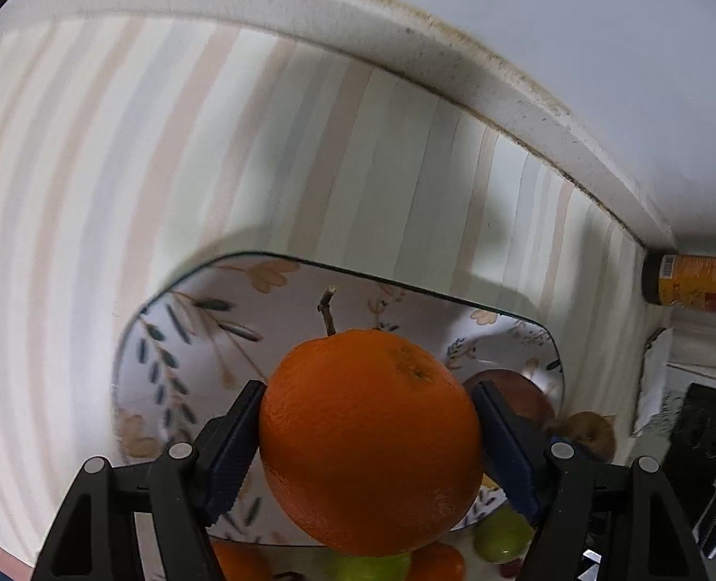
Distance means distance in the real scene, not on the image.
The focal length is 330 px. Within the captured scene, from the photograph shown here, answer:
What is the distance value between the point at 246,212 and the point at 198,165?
0.035 metres

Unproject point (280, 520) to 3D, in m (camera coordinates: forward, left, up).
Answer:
(0.147, 0.045, -0.129)

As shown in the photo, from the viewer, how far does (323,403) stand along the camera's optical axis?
0.263ft

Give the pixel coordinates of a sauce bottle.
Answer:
(709, 289)

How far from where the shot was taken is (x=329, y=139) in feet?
0.509

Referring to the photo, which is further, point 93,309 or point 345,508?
point 93,309

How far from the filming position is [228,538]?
5.03 inches

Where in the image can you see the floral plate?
(170, 350)

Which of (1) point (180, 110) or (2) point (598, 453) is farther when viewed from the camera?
(2) point (598, 453)

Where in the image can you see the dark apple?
(511, 393)

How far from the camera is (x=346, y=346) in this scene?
0.095 metres

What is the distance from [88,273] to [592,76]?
28.2 centimetres

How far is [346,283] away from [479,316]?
0.075 metres

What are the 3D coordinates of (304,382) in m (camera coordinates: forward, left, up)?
(0.086, 0.015, -0.025)

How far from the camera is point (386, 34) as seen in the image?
0.129 metres

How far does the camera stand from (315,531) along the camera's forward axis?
0.075 metres

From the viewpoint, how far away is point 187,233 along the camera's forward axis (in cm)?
13.9

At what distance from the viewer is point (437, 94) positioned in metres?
0.171

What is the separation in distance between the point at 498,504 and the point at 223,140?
0.289 metres

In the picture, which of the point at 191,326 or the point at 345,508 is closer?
the point at 345,508
